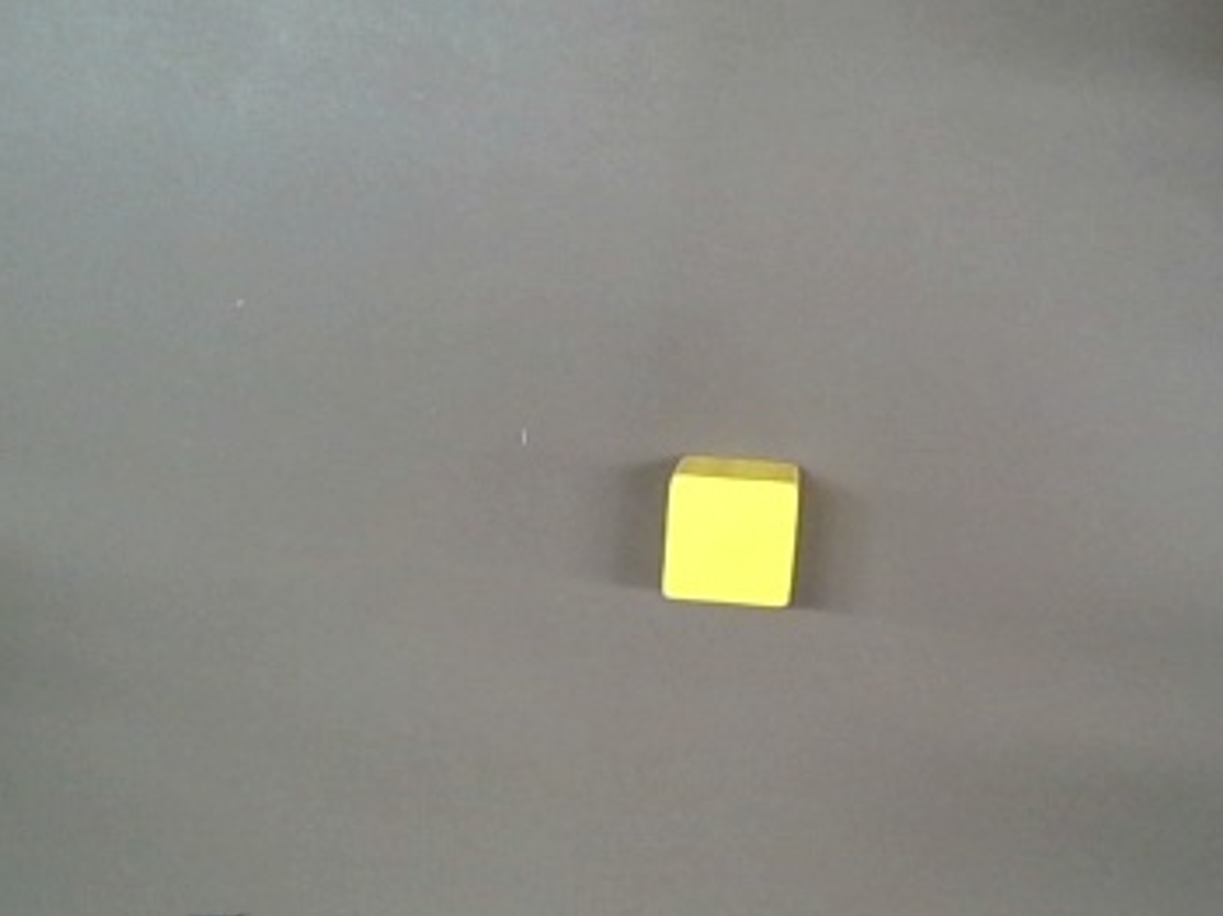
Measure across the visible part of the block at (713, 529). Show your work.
Real size: about 5.3 cm
Edges: (662, 527), (801, 535)
Size in pixels = sqrt((801 - 662)^2 + (535 - 527)^2) = 139 px
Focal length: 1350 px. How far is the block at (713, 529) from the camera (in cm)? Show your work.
Depth = focal length * real size / size in pixels = 1350 * 5.3 / 139 = 51.5 cm
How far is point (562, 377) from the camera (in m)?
0.564
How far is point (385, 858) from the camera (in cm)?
60.5
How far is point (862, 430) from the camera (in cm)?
56.2
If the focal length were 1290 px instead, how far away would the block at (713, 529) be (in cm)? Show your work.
Depth = focal length * real size / size in pixels = 1290 * 5.3 / 139 = 49.2 cm
